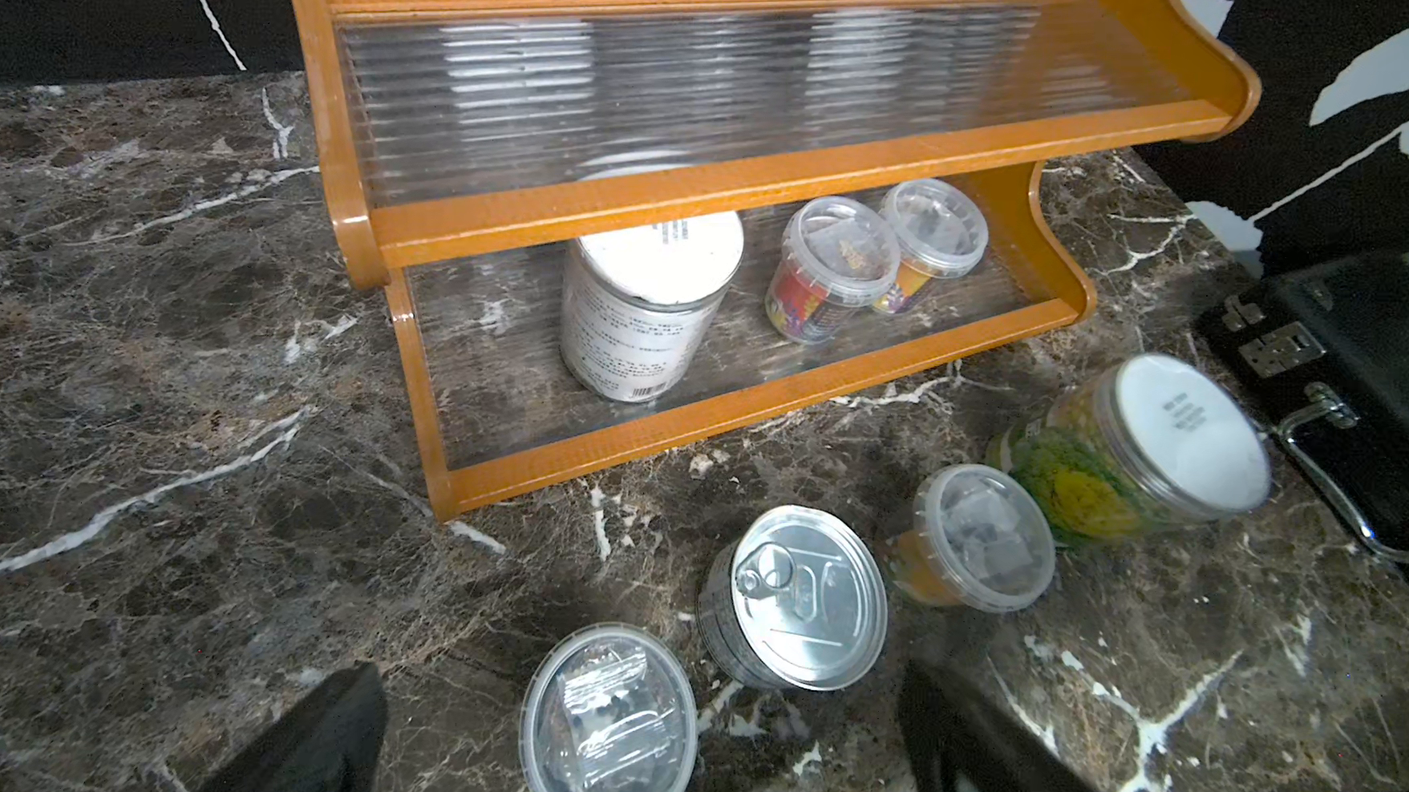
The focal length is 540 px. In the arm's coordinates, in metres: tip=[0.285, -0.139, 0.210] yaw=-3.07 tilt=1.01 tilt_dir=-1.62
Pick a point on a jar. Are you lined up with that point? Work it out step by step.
Jar: pixel (1141, 454)
Going straight down, the gripper lands at: (581, 709)
Error right in the image ~ 0.274 m
Error up in the image ~ 0.104 m
Image right, in the arm's axes = (cos(yaw), sin(yaw)) = (cos(-3.07), sin(-3.07)) = (-0.997, -0.072)
Image up, in the arm's axes = (-sin(yaw), cos(yaw)) = (0.072, -0.997)
Move = error right * image right + error up * image up = 0.274 * (-0.997, -0.072) + 0.104 * (0.072, -0.997) = (-0.266, -0.123) m
Goal = tip + move = (0.285, -0.139) + (-0.266, -0.123) = (0.019, -0.262) m
Distance to move = sqrt((-0.266)**2 + (-0.123)**2) = 0.293 m
Lined up (within 0.02 m)? 0.293 >= 0.02, so no
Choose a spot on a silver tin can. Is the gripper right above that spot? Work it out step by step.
Silver tin can: pixel (794, 597)
Going straight down, the gripper lands at: (581, 709)
Error right in the image ~ 0.095 m
Error up in the image ~ 0.041 m
Image right, in the arm's axes = (cos(yaw), sin(yaw)) = (cos(-3.07), sin(-3.07)) = (-0.997, -0.072)
Image up, in the arm's axes = (-sin(yaw), cos(yaw)) = (0.072, -0.997)
Move = error right * image right + error up * image up = 0.095 * (-0.997, -0.072) + 0.041 * (0.072, -0.997) = (-0.092, -0.048) m
Goal = tip + move = (0.285, -0.139) + (-0.092, -0.048) = (0.193, -0.187) m
Distance to move = sqrt((-0.092)**2 + (-0.048)**2) = 0.104 m
Lined up (within 0.02 m)? 0.104 >= 0.02, so no
